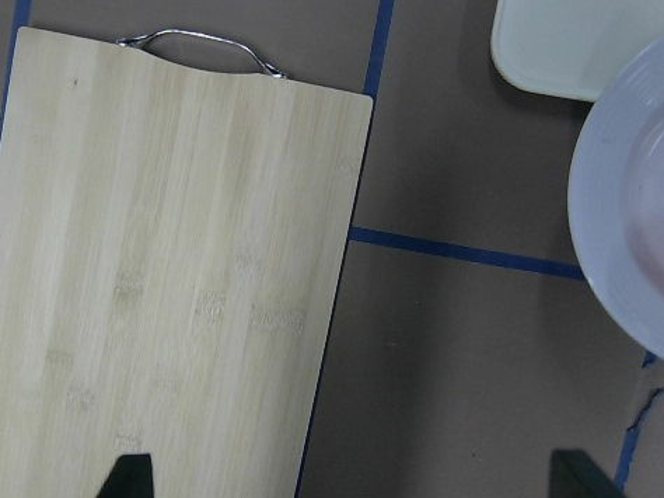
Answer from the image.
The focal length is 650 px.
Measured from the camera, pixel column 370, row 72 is 453 mm away.
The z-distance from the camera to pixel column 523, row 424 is 488 mm.
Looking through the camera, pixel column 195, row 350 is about 455 mm away.
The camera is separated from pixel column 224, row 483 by 467 mm.
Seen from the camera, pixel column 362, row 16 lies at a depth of 448 mm.
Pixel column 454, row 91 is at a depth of 459 mm.
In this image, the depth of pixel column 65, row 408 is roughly 452 mm.
